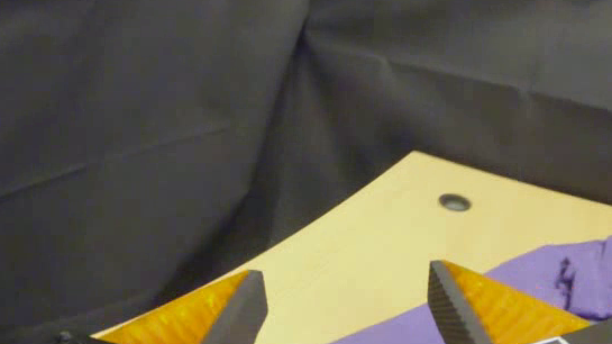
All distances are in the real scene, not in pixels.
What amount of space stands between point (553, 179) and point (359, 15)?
0.626 meters

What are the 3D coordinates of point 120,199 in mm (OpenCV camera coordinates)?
(-416, 87, 736)

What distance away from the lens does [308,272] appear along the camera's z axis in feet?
1.307

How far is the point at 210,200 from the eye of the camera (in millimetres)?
956

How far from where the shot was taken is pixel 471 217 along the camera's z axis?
50.1cm

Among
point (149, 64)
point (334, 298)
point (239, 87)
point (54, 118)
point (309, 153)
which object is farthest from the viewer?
point (309, 153)

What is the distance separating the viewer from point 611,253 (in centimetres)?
37.5

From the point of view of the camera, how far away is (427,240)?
456 millimetres

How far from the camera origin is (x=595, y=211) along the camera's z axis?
500mm

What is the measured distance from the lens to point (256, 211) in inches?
45.21

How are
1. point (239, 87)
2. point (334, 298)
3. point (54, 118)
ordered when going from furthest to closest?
1. point (239, 87)
2. point (54, 118)
3. point (334, 298)

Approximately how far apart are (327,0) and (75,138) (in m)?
0.727

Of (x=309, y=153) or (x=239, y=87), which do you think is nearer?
(x=239, y=87)

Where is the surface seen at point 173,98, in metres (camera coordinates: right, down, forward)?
(-0.306, -0.179, 0.765)

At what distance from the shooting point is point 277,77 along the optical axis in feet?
3.195

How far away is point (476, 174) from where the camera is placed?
629 millimetres

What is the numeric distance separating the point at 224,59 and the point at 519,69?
0.676m

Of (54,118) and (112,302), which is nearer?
(54,118)

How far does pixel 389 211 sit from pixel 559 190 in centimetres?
39.1

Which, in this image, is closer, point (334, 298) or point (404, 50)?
point (334, 298)

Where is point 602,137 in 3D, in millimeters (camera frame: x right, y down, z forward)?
(551, -42, 503)

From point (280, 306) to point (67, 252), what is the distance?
1.892 ft

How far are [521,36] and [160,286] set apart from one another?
110.1 cm
